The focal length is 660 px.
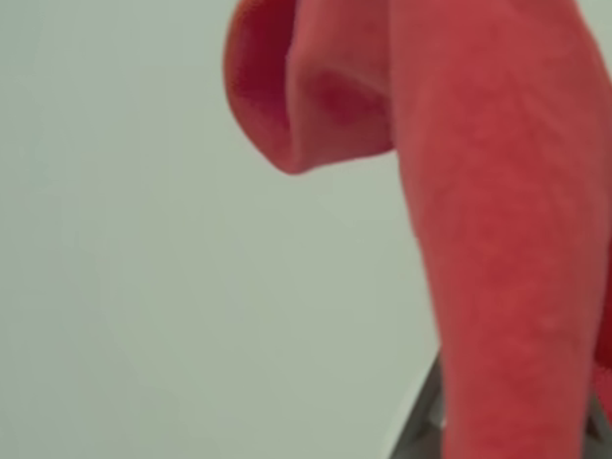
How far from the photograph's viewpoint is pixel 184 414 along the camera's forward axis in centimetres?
50.0

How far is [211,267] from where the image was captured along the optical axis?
0.52m

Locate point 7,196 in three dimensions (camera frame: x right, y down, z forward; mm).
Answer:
(-187, -19, 494)

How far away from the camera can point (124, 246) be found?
510 mm

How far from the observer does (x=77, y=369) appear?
1.597 feet

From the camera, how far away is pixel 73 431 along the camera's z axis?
479 mm

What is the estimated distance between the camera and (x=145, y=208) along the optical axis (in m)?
0.52

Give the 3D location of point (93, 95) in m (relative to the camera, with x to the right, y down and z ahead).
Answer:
(-0.143, -0.092, 0.526)

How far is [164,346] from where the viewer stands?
50.3 cm

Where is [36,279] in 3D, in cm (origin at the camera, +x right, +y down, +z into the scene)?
(-17.1, 3.5, 49.1)

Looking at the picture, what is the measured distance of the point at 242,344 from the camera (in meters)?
0.52

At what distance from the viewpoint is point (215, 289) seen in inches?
20.55
